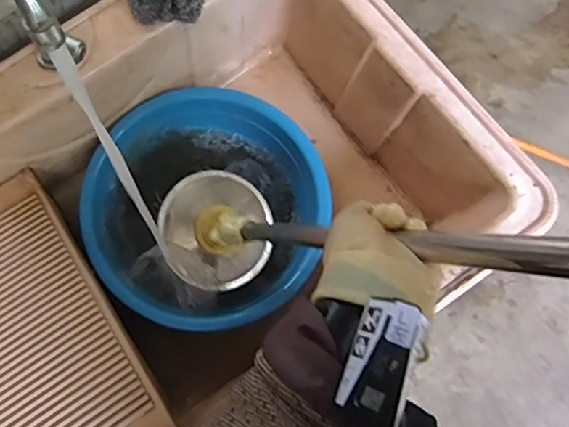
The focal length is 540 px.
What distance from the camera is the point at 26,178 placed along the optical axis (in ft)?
2.392

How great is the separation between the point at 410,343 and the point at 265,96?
0.709 meters

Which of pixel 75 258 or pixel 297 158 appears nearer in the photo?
pixel 75 258

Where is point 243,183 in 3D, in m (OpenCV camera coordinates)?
(-0.060, -0.042, 0.755)

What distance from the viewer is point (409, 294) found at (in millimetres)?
370

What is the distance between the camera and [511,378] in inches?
57.30

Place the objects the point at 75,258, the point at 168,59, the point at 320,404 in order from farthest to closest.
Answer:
the point at 168,59 > the point at 75,258 > the point at 320,404

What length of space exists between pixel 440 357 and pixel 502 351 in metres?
0.152

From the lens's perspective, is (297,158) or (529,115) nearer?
(297,158)

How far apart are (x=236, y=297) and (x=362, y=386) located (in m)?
0.478

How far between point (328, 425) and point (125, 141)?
584 mm

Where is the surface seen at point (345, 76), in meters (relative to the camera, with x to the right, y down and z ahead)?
(0.084, -0.206, 0.851)

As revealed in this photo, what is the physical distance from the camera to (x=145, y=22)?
68.7 cm

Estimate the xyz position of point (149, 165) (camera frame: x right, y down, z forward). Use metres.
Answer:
(-0.213, -0.075, 0.830)

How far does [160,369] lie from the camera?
0.768 m

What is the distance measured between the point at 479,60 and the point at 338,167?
3.056 feet

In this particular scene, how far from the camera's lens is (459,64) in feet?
5.416

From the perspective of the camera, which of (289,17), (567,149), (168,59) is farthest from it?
(567,149)

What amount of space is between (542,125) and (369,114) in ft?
3.268

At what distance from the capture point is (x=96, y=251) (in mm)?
732

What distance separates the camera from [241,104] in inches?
31.50

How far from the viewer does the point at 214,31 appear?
2.537ft

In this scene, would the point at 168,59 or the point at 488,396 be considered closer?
the point at 168,59
